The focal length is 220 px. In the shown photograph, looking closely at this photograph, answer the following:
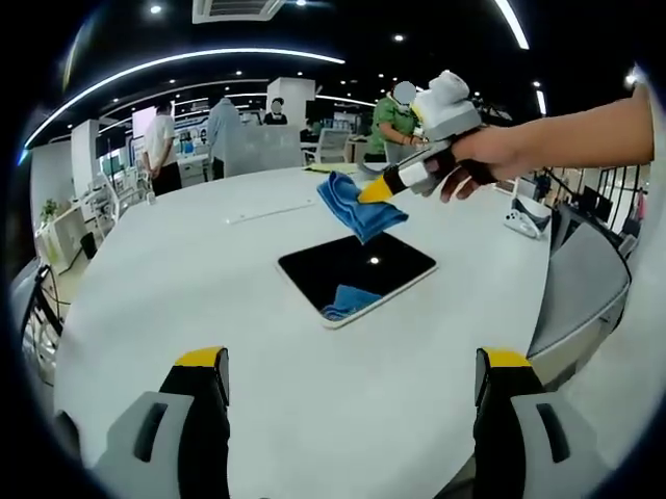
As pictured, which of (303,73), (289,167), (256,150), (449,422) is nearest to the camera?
(449,422)

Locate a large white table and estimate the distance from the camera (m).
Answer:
(207, 301), 0.253 m

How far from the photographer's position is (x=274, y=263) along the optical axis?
0.34 meters

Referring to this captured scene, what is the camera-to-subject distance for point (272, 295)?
27.9 cm

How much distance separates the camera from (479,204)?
79.1cm

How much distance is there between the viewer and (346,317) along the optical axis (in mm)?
251

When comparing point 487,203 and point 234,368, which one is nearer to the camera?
point 234,368

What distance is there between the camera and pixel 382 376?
0.626ft

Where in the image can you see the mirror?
[356, 273]

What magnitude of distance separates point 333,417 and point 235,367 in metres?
0.11

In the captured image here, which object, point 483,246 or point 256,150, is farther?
point 256,150

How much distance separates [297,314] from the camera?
0.841 feet

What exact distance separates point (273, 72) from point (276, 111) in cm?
243.6

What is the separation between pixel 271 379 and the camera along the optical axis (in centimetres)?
17.8

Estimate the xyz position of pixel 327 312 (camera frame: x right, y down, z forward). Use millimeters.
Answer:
(-22, 69, 256)

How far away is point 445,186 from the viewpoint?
25.9 centimetres

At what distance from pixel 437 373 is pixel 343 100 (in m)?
6.80

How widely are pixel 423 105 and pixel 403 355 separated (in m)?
0.27

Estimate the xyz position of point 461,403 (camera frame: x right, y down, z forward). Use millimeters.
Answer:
(113, 146, 157)
